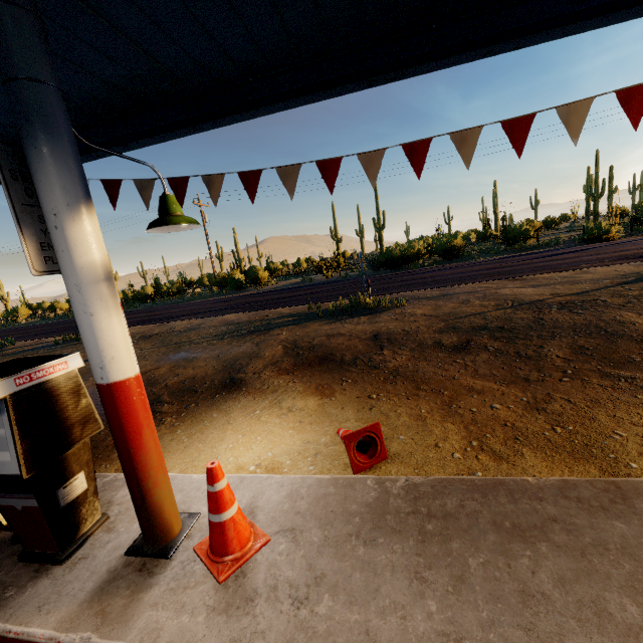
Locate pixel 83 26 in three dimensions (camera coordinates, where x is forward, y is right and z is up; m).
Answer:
(2.62, -1.94, 2.41)

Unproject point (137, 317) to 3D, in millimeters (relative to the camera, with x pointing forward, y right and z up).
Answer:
(18688, -10716, 204)

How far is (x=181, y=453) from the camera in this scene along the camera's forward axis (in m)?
4.12

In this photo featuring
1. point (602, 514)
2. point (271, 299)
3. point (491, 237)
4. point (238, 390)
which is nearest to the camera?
point (602, 514)

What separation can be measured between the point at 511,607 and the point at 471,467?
55.5 inches

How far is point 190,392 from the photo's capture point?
5984 millimetres

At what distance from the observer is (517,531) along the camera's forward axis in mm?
2186

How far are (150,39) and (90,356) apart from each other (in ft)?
9.33

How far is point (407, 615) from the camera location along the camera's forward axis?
1796 millimetres

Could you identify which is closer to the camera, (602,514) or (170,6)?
(602,514)

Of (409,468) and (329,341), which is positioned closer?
(409,468)

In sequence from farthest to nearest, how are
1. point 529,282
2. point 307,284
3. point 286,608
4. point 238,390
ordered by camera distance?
point 307,284
point 529,282
point 238,390
point 286,608

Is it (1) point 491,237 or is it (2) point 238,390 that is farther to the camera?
(1) point 491,237

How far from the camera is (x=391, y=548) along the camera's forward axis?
7.24 ft

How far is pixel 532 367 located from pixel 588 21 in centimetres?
405

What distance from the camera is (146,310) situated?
73.5 feet

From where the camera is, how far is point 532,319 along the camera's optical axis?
6652 mm

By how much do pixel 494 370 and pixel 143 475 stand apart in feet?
15.8

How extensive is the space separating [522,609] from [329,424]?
268cm

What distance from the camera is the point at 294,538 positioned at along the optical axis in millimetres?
2400

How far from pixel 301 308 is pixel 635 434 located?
10.1 meters

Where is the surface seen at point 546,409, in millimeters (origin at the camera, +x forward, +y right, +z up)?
(3811, 2661, -1042)

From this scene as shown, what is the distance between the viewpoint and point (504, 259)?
17109 mm
